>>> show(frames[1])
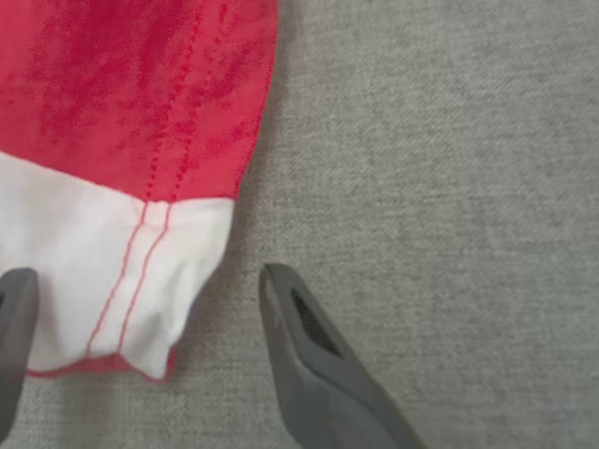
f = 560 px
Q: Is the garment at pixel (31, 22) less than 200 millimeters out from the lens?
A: Yep
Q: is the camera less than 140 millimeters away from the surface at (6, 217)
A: Yep
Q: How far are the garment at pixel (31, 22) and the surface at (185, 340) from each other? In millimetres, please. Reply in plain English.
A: Estimated: 70 millimeters.
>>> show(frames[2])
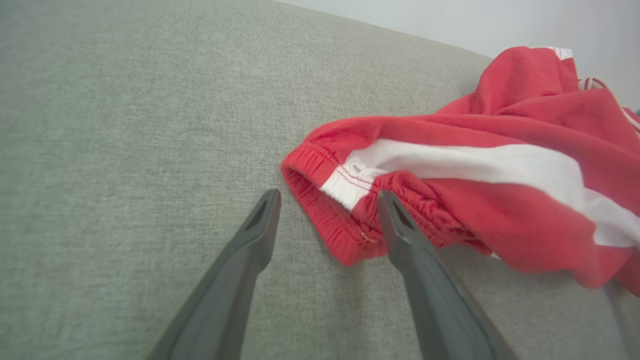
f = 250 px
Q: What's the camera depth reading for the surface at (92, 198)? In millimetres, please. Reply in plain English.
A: The camera is 100 millimeters from the surface at (92, 198).
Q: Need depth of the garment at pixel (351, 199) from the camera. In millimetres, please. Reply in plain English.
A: Roughly 112 millimeters.
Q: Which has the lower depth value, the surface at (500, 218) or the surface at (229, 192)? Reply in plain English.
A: Closer: the surface at (500, 218)
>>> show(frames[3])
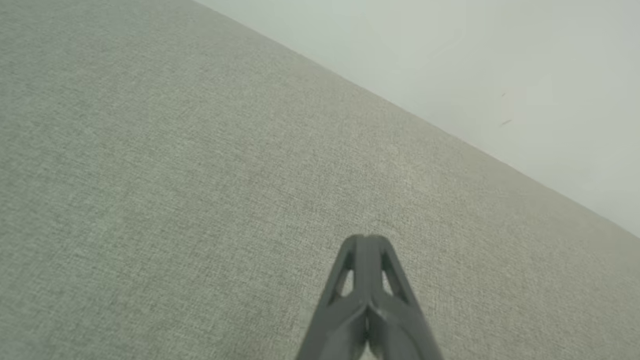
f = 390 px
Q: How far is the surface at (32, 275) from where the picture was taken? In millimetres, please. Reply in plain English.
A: 153 millimeters.
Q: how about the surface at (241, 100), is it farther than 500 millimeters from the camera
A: Nope
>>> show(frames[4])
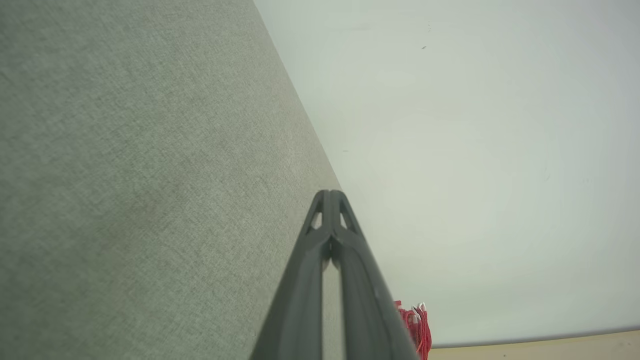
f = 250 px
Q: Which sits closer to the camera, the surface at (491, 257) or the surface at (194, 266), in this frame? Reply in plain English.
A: Pretty sure it's the surface at (194, 266).
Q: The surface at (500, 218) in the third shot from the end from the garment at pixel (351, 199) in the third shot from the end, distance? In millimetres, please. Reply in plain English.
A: Looks like 60 millimeters.
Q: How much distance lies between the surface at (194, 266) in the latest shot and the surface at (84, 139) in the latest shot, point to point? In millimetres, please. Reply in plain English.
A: Best guess: 91 millimeters.
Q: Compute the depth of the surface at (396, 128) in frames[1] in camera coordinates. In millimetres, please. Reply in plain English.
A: Depth: 130 millimeters.
